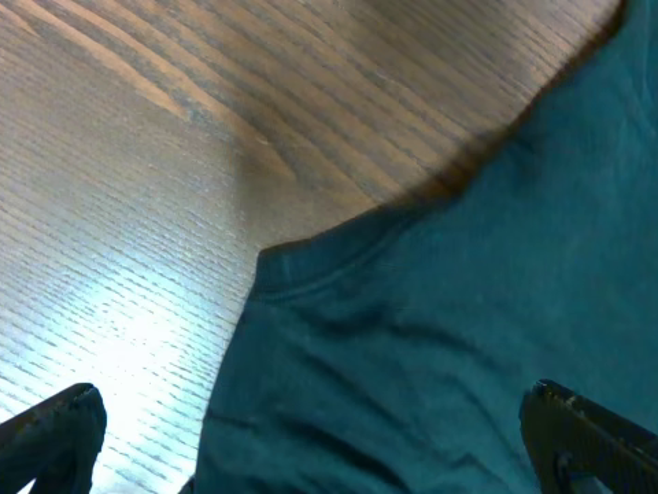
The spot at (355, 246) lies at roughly 23.3 cm from the camera.
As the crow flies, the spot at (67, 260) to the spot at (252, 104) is 11.7 cm.
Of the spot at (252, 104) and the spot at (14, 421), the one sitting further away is the spot at (252, 104).
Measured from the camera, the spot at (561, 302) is 26.1 cm away.
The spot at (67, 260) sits 21.0 cm from the camera.
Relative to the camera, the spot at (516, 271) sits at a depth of 25.2 cm.
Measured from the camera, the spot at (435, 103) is 23.5 cm away.
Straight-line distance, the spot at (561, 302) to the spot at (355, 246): 12.8 cm.
